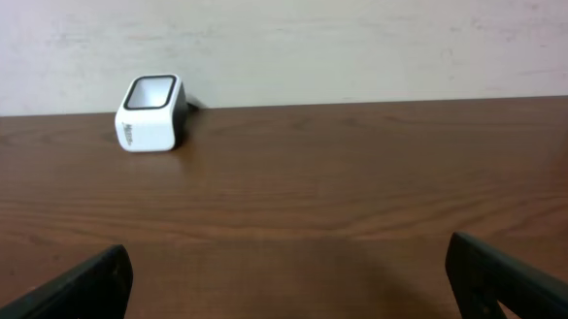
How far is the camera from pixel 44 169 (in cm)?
45.6

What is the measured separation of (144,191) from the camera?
400 millimetres

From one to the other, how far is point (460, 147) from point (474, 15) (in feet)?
0.762

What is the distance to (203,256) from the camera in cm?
30.8

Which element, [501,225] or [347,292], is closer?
[347,292]

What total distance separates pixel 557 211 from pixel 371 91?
13.13 inches

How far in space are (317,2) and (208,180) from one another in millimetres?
333

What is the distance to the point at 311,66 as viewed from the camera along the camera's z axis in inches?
22.08

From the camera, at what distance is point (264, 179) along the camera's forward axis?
0.408 meters

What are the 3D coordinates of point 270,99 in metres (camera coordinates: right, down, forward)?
(-0.026, -0.115, 0.598)

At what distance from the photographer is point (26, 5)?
0.516 meters

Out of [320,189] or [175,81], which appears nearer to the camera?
[320,189]

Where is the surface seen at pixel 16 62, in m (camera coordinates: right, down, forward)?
(-0.495, -0.180, 0.570)

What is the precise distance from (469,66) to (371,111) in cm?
18.8

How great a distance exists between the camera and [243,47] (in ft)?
1.787

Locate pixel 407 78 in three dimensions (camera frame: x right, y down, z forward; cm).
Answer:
(22.3, -14.8, 56.8)

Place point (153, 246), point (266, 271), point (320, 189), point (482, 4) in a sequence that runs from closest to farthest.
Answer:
point (266, 271), point (153, 246), point (320, 189), point (482, 4)

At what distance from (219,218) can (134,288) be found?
0.107 metres

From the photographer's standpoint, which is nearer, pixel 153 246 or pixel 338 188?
pixel 153 246

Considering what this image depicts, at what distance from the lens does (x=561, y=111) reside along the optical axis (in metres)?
0.536

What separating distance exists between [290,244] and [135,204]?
20.0 centimetres

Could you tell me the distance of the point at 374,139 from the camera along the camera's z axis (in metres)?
0.485

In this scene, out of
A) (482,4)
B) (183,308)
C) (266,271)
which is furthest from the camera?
(482,4)
